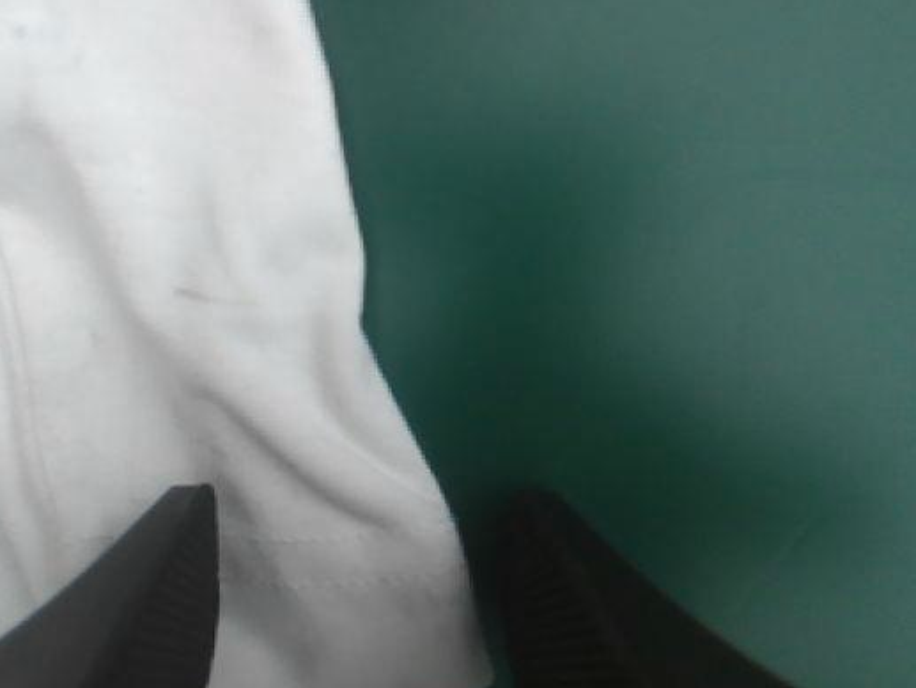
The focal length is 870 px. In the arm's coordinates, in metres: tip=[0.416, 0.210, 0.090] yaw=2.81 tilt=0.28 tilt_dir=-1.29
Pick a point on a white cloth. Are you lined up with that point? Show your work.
White cloth: at (77, 254)
Spot straight below the gripper: (362, 551)
Error right in the image: about -0.039 m
Error up in the image: about 0.039 m
Image right, in the arm's axes = (cos(yaw), sin(yaw)) = (cos(2.81), sin(2.81)) = (-0.946, 0.326)
Image up, in the arm's axes = (-sin(yaw), cos(yaw)) = (-0.326, -0.946)
Move = error right * image right + error up * image up = -0.039 * (-0.946, 0.326) + 0.039 * (-0.326, -0.946) = (0.024, -0.050) m
New position = tip + move = (0.416, 0.210) + (0.024, -0.050) = (0.440, 0.160) m
Distance to move = sqrt(0.024^2 + (-0.050)^2) = 0.055 m
Lined up (within 0.02 m)? 0.055 >= 0.02, so no
